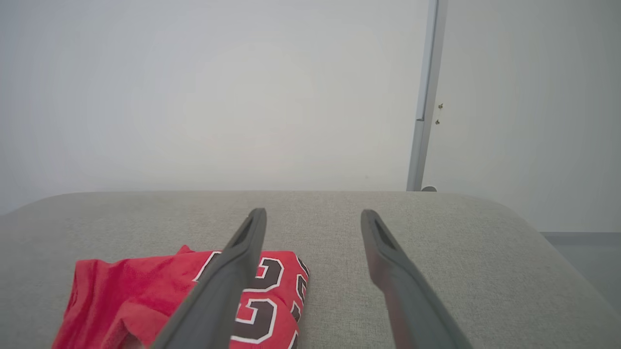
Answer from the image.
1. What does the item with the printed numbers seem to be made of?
It looks like it is made of soft fabric.
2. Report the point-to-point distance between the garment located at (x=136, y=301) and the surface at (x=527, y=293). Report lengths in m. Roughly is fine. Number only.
0.37
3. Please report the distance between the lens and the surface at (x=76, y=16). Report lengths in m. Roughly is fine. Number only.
0.50
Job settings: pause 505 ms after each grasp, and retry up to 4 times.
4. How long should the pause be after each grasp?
505 ms
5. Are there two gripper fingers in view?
Yes, two.
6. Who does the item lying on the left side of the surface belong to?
Can't tell from the photo.
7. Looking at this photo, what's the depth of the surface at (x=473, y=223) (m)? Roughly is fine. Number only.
0.32
